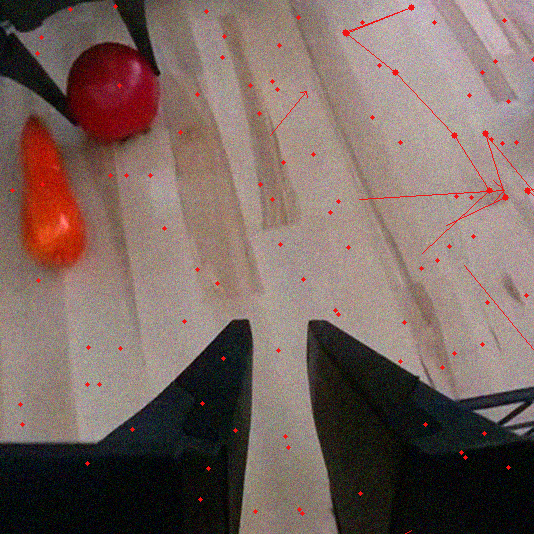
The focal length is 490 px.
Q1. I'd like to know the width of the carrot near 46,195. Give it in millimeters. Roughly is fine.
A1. 34 mm

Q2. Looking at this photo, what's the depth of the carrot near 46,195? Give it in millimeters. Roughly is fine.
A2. 321 mm

